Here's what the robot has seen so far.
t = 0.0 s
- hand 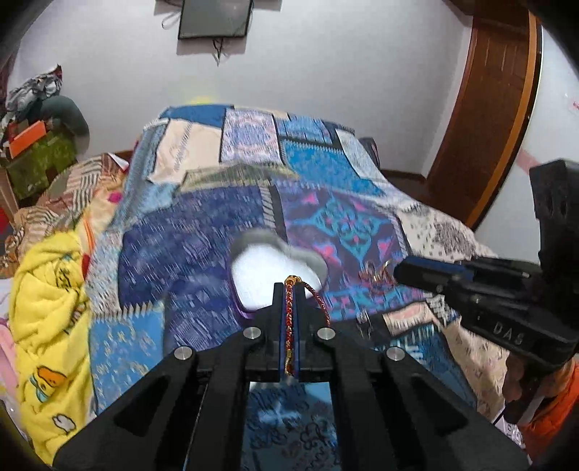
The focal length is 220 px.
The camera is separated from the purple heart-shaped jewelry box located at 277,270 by 22.0 cm.
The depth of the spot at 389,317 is 22.7 cm.
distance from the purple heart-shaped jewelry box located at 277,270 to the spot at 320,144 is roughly 58.7 cm
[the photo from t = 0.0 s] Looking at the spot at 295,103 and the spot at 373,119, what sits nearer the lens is the spot at 295,103.
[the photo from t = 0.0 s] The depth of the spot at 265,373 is 6.7 cm.
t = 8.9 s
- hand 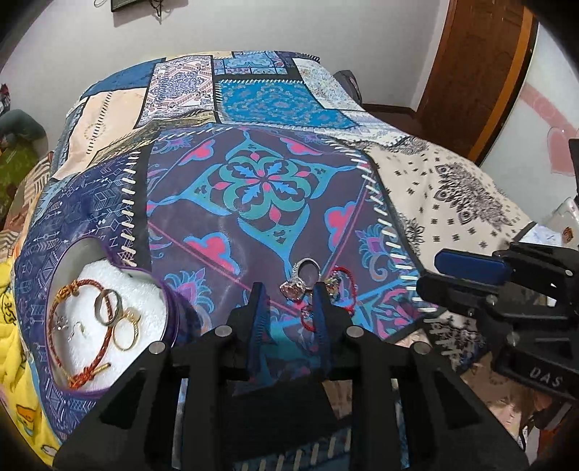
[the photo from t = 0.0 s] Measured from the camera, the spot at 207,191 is 30.2 cm away.
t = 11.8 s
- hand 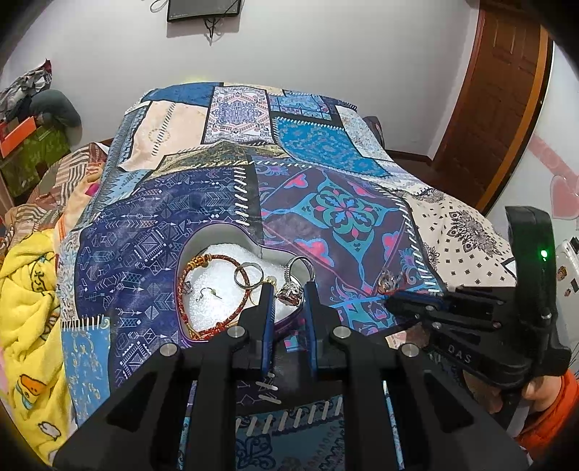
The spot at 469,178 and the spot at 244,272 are 207.6 cm apart.
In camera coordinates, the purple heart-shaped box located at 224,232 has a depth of 17.7 cm.
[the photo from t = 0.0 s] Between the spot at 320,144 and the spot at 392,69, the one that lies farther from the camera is the spot at 392,69.
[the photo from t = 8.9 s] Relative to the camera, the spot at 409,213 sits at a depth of 17.8 cm.
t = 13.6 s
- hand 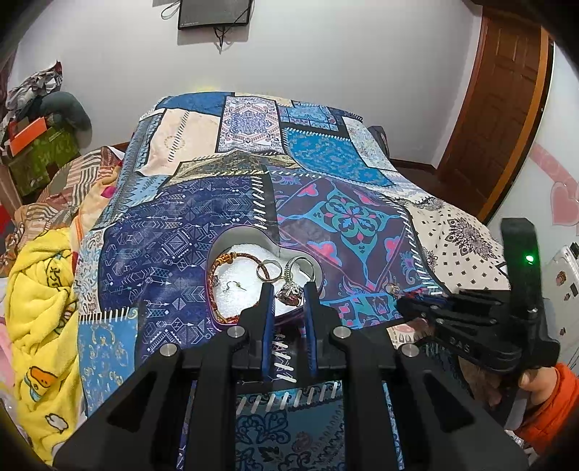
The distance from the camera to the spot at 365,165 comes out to 58.2 cm.
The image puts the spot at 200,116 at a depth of 53.1 cm.
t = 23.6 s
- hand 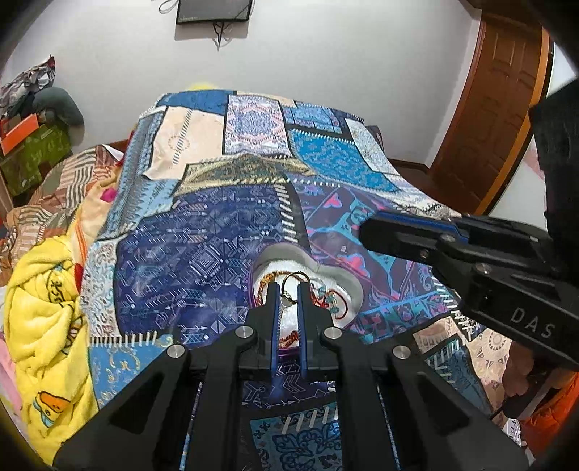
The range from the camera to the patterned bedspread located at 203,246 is 21.1 cm.
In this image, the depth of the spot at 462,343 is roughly 18.7 cm.
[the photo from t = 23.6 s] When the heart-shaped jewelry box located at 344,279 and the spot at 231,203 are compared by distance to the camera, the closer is the heart-shaped jewelry box located at 344,279.
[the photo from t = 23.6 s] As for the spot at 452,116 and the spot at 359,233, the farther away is the spot at 452,116.
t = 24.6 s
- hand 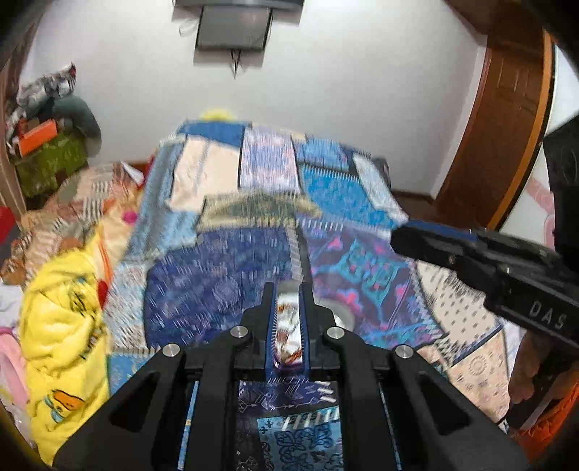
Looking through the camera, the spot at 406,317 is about 28.6 cm away.
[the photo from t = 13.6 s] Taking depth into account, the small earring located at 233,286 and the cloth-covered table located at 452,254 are 29.6 cm apart.
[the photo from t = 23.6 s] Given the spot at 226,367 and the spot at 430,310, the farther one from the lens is the spot at 430,310.
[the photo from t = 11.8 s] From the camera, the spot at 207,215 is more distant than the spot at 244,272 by 5.1 cm.
